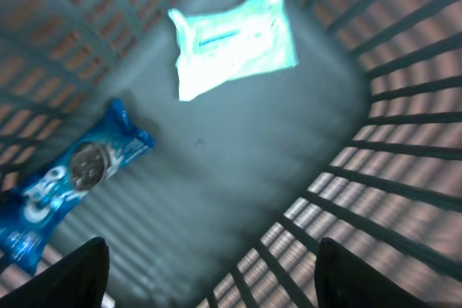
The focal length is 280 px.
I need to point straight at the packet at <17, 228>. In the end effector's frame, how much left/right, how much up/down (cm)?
Left: 16.7cm and down: 9.2cm
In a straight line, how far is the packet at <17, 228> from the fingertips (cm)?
Approximately 22.4cm
